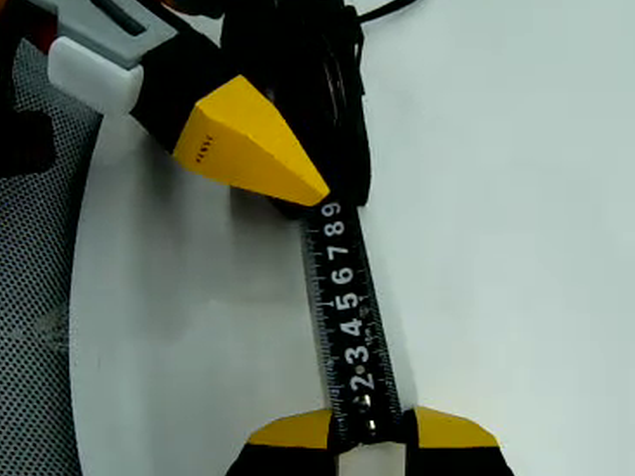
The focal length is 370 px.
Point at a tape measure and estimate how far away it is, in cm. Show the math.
Pixel: (359, 376)
Edges: (315, 328), (378, 319)
Apparent size = √((378 − 315)² + (328 − 319)²) = 64 px
Actual size ≈ 2.1 cm
Distance = focal length × actual size / apparent size = 370 × 2.1 / 64 = 12.1 cm
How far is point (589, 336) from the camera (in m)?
0.13
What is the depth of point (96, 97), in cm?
8.1
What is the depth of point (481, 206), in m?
0.16
